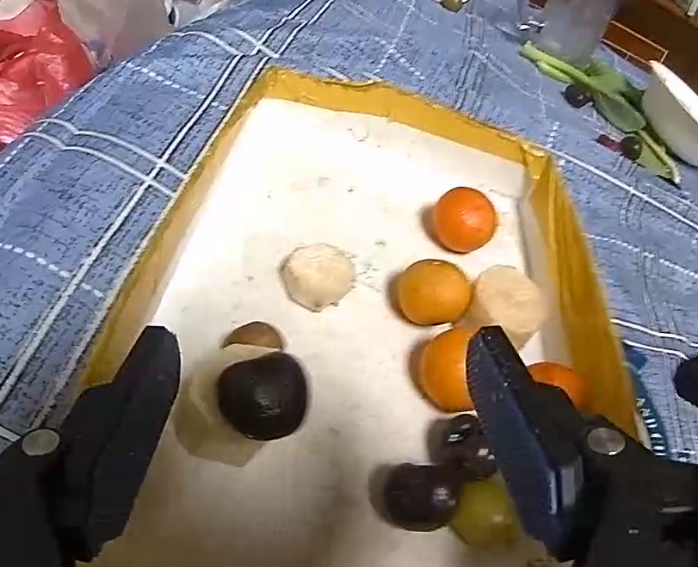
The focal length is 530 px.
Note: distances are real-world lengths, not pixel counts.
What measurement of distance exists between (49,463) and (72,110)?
9.26 inches

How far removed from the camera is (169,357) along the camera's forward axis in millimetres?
105

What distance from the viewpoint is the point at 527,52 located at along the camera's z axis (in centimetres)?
52.9

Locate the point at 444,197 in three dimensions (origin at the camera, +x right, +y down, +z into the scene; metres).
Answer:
(0.051, -0.044, 0.273)

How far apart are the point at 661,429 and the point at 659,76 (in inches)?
15.91

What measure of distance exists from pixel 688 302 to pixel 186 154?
35.1 cm

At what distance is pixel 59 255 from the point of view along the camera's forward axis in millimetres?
191

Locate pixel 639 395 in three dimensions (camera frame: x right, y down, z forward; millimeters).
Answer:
(161, 68, 260)

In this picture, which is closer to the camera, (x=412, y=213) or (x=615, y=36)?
(x=412, y=213)

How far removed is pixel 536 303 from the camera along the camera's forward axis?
23.7cm

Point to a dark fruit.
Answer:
(262,397)

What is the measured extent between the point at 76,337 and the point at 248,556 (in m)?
0.097

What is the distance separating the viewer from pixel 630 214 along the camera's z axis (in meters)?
0.372

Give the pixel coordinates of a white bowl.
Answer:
(684, 124)

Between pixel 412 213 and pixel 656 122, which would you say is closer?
pixel 412 213

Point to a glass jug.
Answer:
(577, 3)

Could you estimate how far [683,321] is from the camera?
0.315 m

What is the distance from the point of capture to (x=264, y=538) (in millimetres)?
161

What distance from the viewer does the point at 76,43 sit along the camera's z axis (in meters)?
0.542

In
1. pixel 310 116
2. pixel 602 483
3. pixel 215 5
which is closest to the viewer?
pixel 602 483
